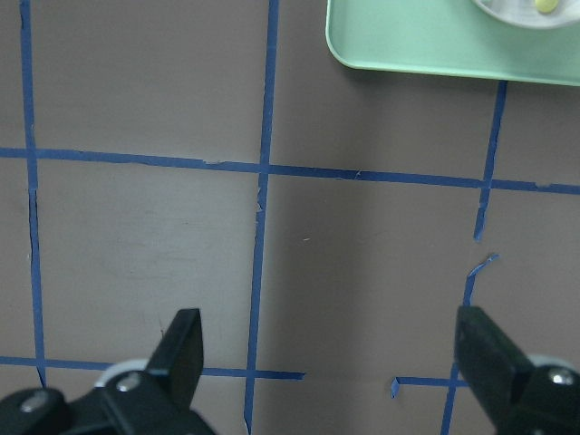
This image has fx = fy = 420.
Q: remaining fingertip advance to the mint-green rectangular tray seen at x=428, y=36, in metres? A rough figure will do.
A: 0.31 metres
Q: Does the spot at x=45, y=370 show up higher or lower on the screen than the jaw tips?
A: Lower
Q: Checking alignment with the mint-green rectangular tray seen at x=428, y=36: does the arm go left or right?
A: Right
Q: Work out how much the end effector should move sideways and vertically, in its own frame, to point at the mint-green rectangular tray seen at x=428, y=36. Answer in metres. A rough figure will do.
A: Right by 0.11 metres and up by 0.16 metres
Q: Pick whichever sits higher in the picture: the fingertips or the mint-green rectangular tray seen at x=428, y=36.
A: The mint-green rectangular tray seen at x=428, y=36
